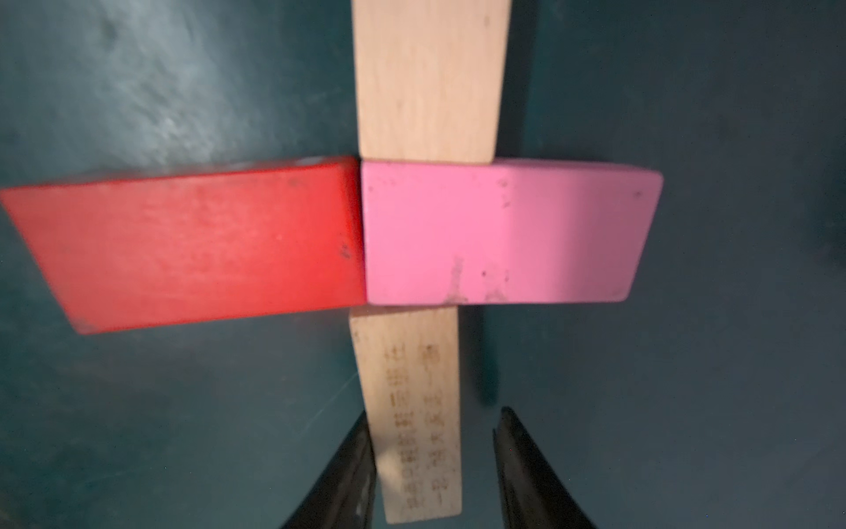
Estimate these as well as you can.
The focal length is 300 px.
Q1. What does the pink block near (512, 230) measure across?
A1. approximately 29 mm

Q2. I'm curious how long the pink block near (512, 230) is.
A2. approximately 63 mm

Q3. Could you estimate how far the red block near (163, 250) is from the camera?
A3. approximately 57 mm

